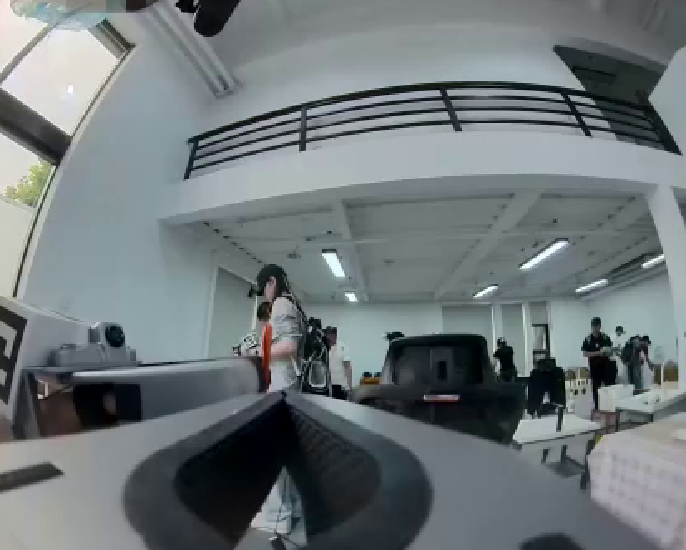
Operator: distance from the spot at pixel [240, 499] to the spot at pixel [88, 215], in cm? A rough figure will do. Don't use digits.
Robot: Two hundred sixty-one centimetres
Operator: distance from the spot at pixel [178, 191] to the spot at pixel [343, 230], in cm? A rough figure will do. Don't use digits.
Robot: One hundred ninety centimetres
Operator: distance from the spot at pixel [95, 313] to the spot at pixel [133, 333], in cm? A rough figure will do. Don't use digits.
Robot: Forty-seven centimetres
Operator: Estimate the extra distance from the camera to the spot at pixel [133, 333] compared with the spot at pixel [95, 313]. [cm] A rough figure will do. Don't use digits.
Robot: Thirty-nine centimetres
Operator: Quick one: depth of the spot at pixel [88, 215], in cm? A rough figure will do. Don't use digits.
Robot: One hundred forty-six centimetres
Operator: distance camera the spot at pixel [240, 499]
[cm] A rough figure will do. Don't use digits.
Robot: Seven centimetres
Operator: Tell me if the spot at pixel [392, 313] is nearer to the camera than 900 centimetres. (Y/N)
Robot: Y
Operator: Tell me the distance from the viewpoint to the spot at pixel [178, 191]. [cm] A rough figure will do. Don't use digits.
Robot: Two hundred twenty-nine centimetres
